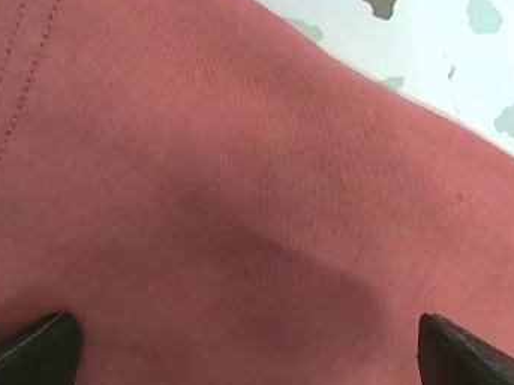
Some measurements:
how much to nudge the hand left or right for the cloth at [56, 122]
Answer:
46 millimeters left, more or less.
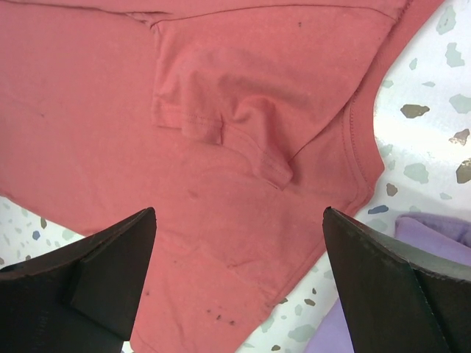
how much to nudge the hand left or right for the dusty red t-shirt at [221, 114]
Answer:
18 millimeters left, more or less.
